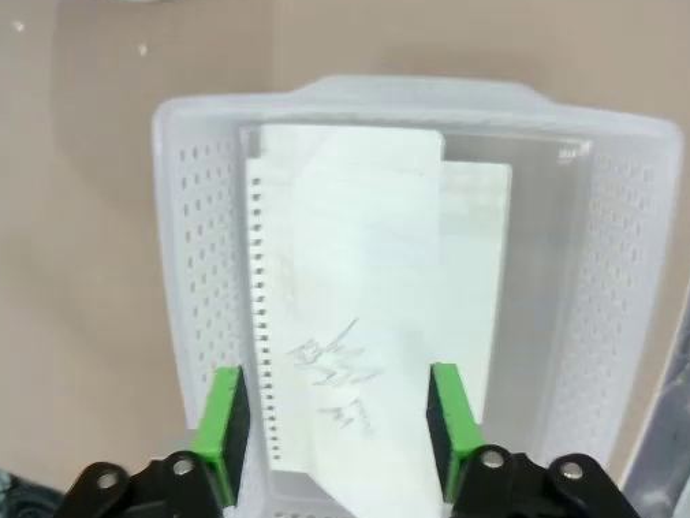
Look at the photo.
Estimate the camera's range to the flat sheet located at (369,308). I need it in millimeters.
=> 281
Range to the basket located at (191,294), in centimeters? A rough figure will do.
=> 22
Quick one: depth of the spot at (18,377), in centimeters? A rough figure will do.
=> 34
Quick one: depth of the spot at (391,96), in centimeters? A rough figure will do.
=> 18
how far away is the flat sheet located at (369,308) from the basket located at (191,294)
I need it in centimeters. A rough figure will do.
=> 10
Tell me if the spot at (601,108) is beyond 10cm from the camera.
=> yes
